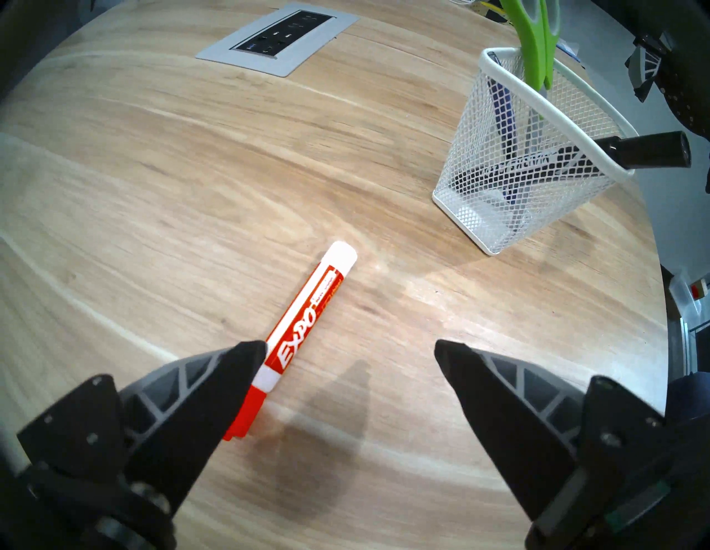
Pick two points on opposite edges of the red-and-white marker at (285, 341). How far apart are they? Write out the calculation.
Real span: about 1.6 cm
Edge pixels: (271, 332), (298, 349)
Apparent span = sqrt((298 - 271)^2 + (349 - 332)^2) = 32 px
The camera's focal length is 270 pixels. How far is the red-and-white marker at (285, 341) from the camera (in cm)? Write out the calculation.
Distance from the camera = focal length * real span / apparent span = 270 * 1.6 / 32 = 13.5 cm
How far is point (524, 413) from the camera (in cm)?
6.3
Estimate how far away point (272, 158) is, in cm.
20.5
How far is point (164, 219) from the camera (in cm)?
16.9
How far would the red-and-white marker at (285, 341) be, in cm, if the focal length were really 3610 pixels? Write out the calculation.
Distance from the camera = focal length * real span / apparent span = 3610 * 1.6 / 32 = 180.5 cm
